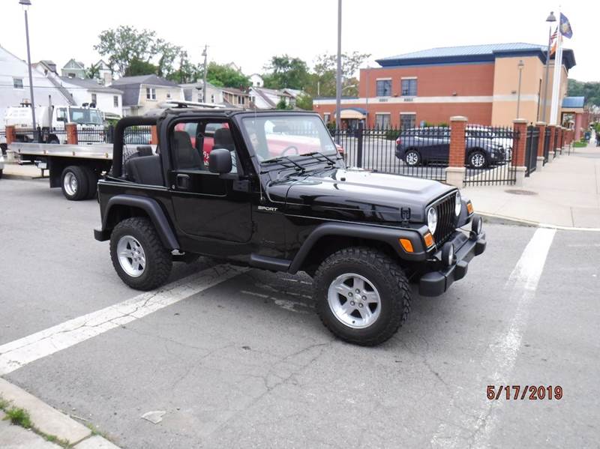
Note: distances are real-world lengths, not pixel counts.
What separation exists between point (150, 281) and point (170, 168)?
1.23 metres

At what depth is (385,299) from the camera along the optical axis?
4176 mm

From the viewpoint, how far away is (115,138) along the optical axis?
600 centimetres

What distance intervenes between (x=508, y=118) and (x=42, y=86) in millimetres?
46025

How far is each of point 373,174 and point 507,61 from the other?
177ft

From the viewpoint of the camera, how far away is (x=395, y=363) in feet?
13.6

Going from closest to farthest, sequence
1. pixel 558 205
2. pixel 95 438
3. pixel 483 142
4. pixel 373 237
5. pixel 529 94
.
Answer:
pixel 95 438 → pixel 373 237 → pixel 558 205 → pixel 483 142 → pixel 529 94

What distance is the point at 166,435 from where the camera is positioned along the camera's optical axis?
3240 millimetres

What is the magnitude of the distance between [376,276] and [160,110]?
302cm

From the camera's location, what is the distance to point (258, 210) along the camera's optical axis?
190 inches

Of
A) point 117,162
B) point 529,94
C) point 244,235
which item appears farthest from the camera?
point 529,94

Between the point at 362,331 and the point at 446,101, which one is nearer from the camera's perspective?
the point at 362,331

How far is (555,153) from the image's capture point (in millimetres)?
27719

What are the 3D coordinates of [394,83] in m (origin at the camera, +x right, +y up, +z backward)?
(10.57, 15.84, -60.72)

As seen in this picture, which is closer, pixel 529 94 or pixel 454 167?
pixel 454 167

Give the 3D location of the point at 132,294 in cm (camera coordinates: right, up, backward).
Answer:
(-179, -75, -576)

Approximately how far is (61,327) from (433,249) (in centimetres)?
334

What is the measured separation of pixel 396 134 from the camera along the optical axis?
16.0 metres

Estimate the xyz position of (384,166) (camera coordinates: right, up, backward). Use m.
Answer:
(3.08, 2.11, -19.75)

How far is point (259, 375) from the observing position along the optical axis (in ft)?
13.0

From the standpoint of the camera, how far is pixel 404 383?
3.85 m

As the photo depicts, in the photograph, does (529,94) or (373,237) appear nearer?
(373,237)

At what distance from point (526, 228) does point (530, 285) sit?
3.91 metres
